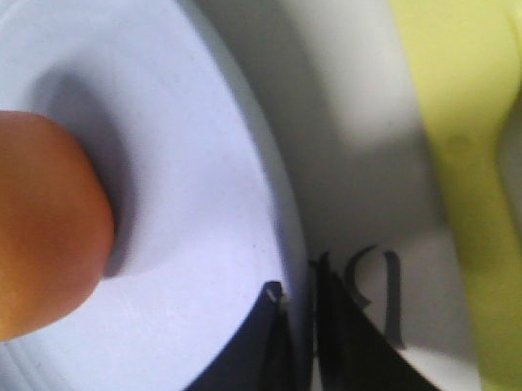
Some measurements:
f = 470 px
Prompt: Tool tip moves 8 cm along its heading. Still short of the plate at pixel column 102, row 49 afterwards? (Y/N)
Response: N

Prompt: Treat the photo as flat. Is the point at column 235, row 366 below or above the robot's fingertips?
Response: below

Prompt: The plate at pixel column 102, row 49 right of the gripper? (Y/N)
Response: N

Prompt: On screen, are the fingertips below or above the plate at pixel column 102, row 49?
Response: below

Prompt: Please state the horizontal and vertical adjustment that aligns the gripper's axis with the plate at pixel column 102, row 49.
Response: left 6.2 cm, up 5.8 cm

